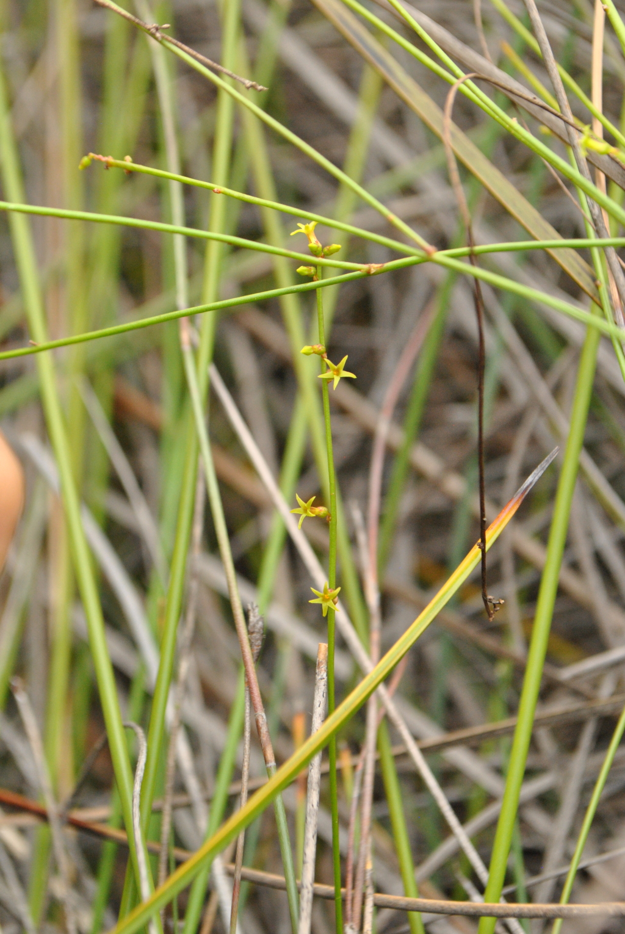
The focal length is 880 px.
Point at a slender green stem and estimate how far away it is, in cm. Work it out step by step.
Location: (257, 202)
Endpoints: (105, 160), (406, 246)
Span in the image = sqrt((406 - 105)**2 + (246 - 160)**2) = 313 px
Actual span ~ 4.8 cm
Distance from the camera = focal length * actual span / span in the image = 880 * 4.8 / 313 = 13.5 cm
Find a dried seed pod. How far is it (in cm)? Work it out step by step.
Location: (255, 629)
Endpoints: (253, 604), (255, 663)
Span in the image = sqrt((255 - 253)**2 + (663 - 604)**2) = 59 px
Actual span ~ 1.0 cm
Distance from the camera = focal length * actual span / span in the image = 880 * 1.0 / 59 = 14.9 cm
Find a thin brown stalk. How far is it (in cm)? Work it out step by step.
Location: (480, 323)
Endpoints: (454, 84), (491, 618)
Span in the image = sqrt((491 - 454)**2 + (618 - 84)**2) = 535 px
Actual span ~ 8.4 cm
Distance from the camera = focal length * actual span / span in the image = 880 * 8.4 / 535 = 13.8 cm
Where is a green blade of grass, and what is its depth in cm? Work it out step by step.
Location: (540, 624)
Endpoints: (484, 932), (591, 334)
Span in the image = sqrt((591 - 484)**2 + (932 - 334)**2) = 607 px
Actual span ~ 11.3 cm
Distance from the camera = focal length * actual span / span in the image = 880 * 11.3 / 607 = 16.4 cm
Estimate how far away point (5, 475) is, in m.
0.16
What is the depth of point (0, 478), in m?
0.16
